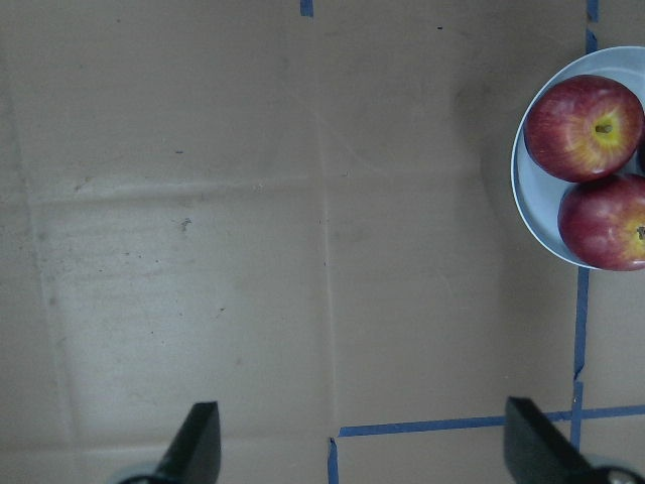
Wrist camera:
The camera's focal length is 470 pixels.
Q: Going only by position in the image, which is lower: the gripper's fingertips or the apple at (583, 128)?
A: the gripper's fingertips
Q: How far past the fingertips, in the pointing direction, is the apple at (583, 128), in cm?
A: about 18.6 centimetres
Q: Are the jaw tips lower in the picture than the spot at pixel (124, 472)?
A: no
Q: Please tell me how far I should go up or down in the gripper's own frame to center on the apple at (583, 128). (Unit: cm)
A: 12.1 centimetres up
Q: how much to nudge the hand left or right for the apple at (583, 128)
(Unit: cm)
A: 17.0 centimetres right
